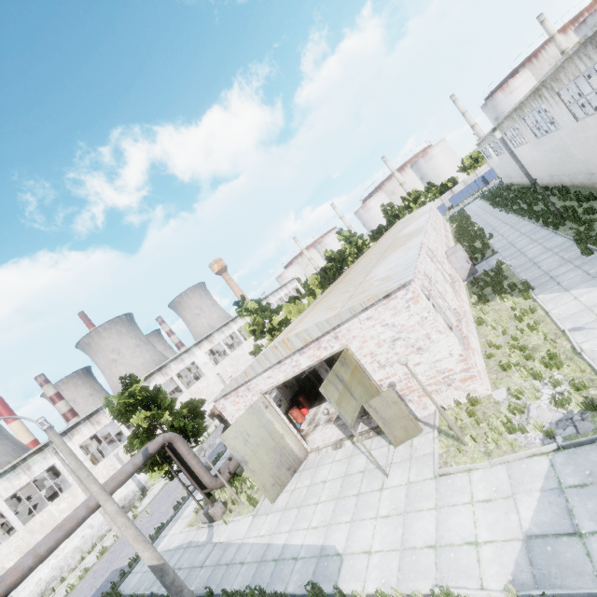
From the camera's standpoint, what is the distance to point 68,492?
26.3 m

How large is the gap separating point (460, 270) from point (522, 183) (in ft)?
84.2

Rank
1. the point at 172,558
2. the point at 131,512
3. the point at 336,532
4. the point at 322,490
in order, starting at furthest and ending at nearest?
1. the point at 131,512
2. the point at 172,558
3. the point at 322,490
4. the point at 336,532

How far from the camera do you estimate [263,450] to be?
1409 cm

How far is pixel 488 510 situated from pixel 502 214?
33992 millimetres

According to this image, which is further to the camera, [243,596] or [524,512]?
[243,596]

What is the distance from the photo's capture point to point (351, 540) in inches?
359

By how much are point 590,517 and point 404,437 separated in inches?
219

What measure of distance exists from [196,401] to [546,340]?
59.6 ft

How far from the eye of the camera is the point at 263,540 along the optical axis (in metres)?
11.8

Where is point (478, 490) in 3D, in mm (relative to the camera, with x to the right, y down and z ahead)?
(4736, 5030, 7832)

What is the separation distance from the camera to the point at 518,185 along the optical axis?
133 ft

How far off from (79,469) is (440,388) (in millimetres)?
13279

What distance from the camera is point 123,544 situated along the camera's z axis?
72.1ft

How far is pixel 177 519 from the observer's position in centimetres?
1938

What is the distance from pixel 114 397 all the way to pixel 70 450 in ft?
24.2

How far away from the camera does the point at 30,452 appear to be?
84.1 feet

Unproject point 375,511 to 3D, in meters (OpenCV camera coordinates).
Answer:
(2.44, 6.74, 9.45)

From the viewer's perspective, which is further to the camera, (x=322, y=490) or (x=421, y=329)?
(x=322, y=490)

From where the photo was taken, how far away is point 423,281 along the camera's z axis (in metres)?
12.5

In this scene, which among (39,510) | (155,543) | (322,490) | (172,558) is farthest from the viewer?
(39,510)

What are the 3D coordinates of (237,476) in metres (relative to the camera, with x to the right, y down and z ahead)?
(-3.83, 11.15, 18.73)

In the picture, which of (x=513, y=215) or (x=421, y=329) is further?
(x=513, y=215)
